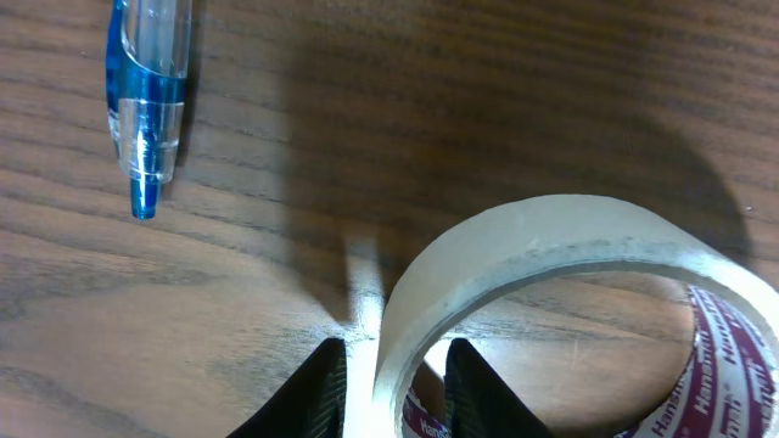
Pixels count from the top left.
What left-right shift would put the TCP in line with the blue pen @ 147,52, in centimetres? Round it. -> Left: 4 cm
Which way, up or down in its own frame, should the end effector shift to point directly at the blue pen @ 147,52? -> Up
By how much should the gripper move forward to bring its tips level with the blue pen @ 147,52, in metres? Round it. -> About 0.01 m
